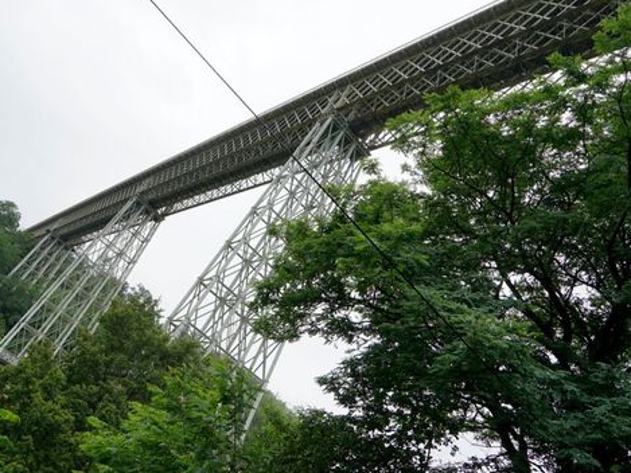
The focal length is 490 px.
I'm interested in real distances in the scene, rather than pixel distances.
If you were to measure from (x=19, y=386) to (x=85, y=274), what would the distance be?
47.7 feet

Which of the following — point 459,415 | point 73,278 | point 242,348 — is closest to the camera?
point 459,415

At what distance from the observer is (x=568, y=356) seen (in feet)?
20.2

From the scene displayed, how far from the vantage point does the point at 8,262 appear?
32620 mm

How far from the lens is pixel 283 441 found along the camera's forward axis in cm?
677

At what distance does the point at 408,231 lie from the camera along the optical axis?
6.00 metres

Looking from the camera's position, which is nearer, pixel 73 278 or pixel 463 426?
pixel 463 426

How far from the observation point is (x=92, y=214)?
3264 centimetres

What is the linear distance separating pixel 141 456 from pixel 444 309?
4.18 m

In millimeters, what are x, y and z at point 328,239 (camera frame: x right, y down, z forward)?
(171, 40, 6487)

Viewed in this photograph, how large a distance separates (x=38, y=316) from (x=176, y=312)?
14805 millimetres

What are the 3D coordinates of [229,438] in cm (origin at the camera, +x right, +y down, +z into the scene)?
(-107, 250, 610)

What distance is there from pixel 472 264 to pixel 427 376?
6.91 feet

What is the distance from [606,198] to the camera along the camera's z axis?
6013 mm

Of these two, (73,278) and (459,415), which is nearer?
(459,415)

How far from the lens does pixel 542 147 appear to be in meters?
6.77

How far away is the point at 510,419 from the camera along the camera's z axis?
529 centimetres

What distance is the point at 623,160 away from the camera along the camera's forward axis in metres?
5.93

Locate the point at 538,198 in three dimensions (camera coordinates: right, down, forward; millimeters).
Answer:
(3115, -544, 7048)

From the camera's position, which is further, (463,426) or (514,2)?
(514,2)

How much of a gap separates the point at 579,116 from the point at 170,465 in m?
6.60

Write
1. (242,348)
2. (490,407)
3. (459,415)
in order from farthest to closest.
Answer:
1. (242,348)
2. (459,415)
3. (490,407)

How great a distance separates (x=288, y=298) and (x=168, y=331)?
8.18 m
